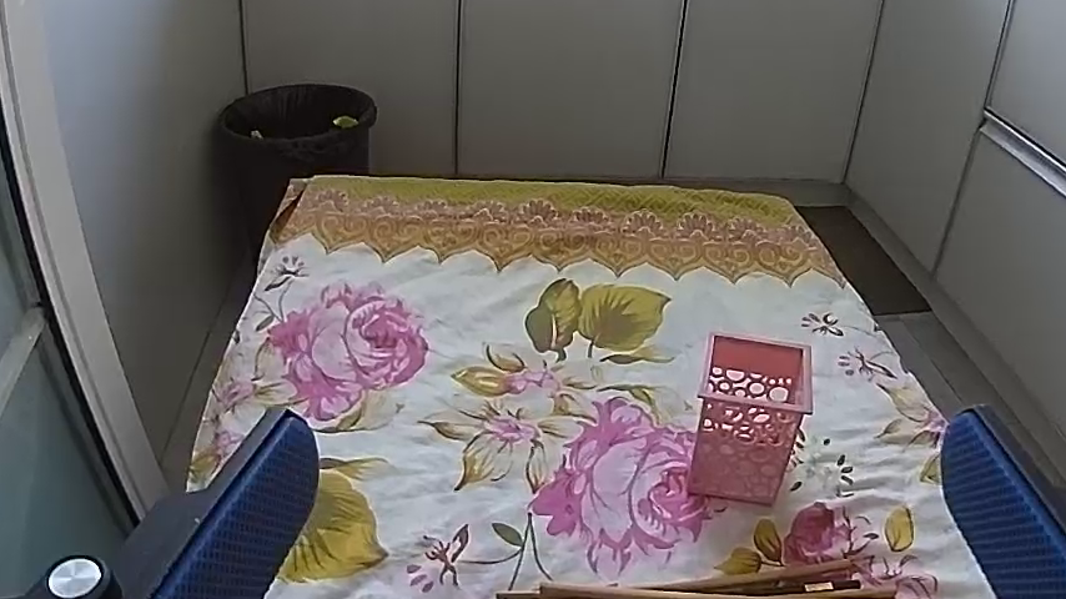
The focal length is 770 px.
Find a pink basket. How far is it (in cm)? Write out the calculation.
Pixel: (755, 387)
Endpoints: (740, 500), (764, 341)
Size in pixels = √((764 − 740)² + (500 − 341)²) = 161 px
Real size ≈ 12.0 cm
Depth = focal length × real size / size in pixels = 770 × 12.0 / 161 = 57.4 cm
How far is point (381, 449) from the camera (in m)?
0.541
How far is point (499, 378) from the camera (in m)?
0.635
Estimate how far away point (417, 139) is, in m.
1.392
